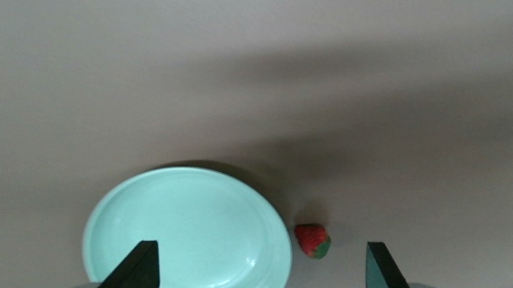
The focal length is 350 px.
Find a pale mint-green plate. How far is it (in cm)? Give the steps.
Location: (221, 236)
Edge pixels: (83, 248), (290, 248)
Apparent size = 290 - 83 = 207 px
Actual size ~ 19.9 cm
Distance = focal length * actual size / apparent size = 350 * 19.9 / 207 = 33.6 cm
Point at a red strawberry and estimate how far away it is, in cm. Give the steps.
Location: (314, 239)
Edge pixels: (312, 224), (312, 257)
Apparent size = 257 - 224 = 33 px
Actual size ~ 3.3 cm
Distance = focal length * actual size / apparent size = 350 * 3.3 / 33 = 35.0 cm
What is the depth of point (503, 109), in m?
0.346
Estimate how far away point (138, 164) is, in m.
0.342
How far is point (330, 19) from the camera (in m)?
0.313
